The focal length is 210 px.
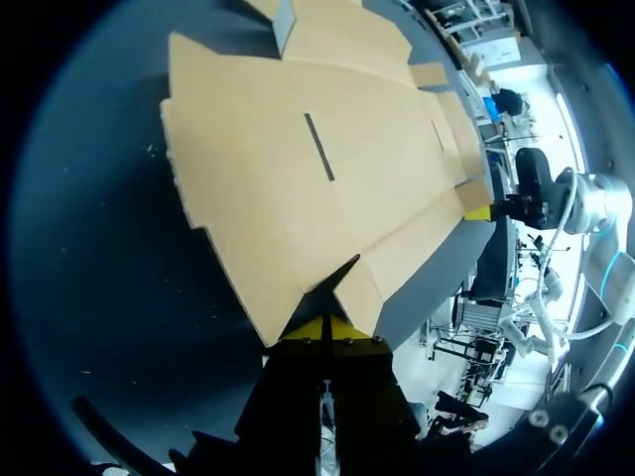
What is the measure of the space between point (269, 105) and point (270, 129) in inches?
0.60

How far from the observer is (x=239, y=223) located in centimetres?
7.9

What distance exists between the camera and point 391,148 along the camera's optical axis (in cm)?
14.2

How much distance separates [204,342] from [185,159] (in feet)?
0.26

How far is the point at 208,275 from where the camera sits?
0.255ft

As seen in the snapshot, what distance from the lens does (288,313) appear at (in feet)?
0.30

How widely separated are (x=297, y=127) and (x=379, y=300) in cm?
11.2

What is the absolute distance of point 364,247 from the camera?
123 millimetres

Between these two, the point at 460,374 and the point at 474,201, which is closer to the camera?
the point at 474,201

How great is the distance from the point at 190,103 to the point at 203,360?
0.12 meters

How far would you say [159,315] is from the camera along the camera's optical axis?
0.06 meters

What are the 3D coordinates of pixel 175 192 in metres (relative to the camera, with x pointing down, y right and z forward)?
(-0.022, -0.062, 0.068)

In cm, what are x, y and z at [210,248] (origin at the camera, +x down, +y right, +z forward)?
(0.1, -4.8, 7.8)

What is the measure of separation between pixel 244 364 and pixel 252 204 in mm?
76

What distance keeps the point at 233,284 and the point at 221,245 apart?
17 mm

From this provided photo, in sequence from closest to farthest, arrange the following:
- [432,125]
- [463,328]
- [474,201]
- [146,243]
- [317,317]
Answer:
[146,243] → [317,317] → [432,125] → [474,201] → [463,328]

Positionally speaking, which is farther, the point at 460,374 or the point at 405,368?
the point at 460,374

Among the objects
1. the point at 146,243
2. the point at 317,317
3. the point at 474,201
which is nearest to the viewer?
the point at 146,243

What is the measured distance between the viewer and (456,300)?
136.3 cm

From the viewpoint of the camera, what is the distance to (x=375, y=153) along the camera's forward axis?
131mm

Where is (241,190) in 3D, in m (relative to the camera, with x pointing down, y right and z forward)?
(-0.022, -0.035, 0.079)

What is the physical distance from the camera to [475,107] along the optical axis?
1.14 metres
